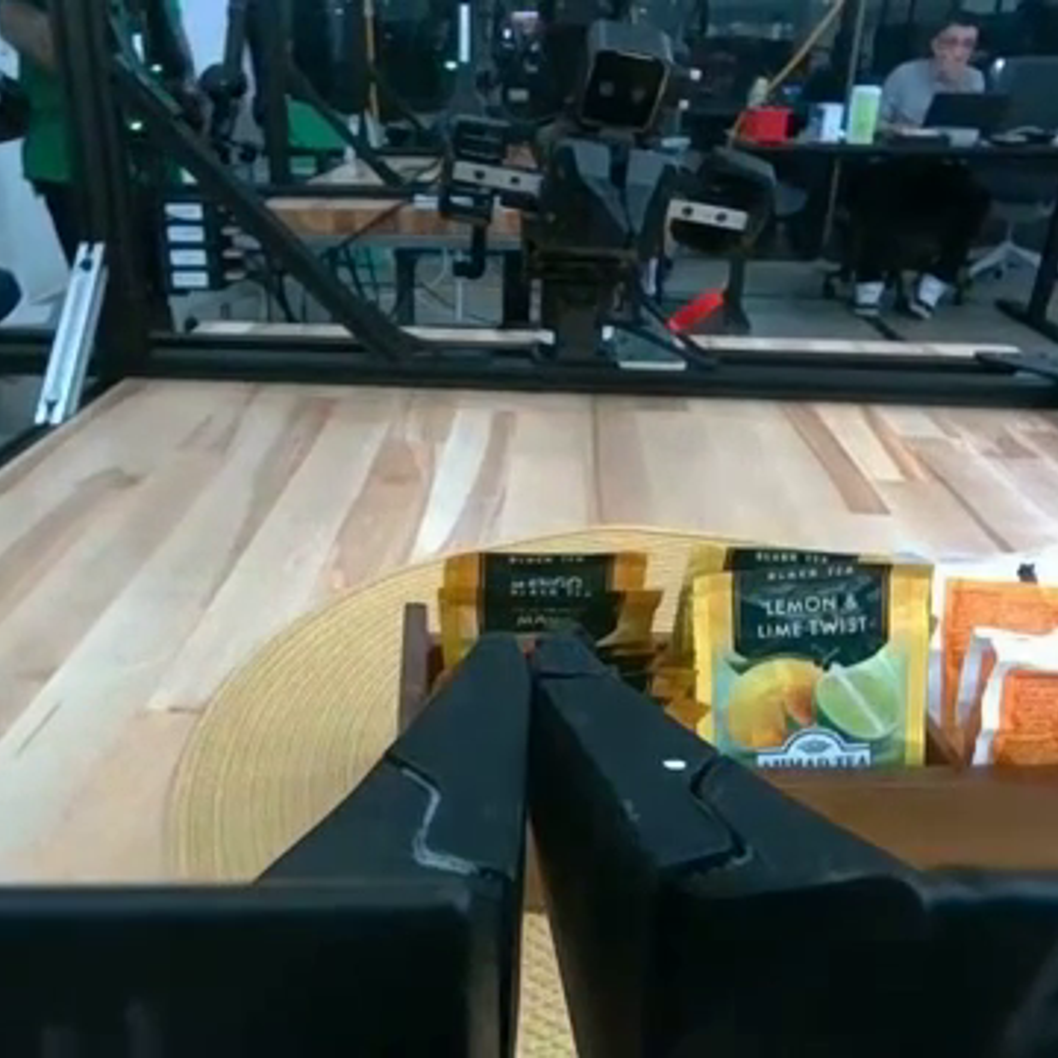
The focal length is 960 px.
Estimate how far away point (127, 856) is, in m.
0.305
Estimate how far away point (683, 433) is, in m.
0.662
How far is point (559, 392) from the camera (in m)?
0.744
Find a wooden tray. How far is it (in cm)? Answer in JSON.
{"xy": [959, 818], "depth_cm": 27.0}
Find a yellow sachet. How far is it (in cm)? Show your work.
Pixel: (809, 633)
Endpoints: (695, 664), (927, 664)
Span in pixels = 927 - 695 = 232 px
True span: about 6.5 cm
Depth = focal length * true span / span in pixels = 960 * 6.5 / 232 = 26.9 cm
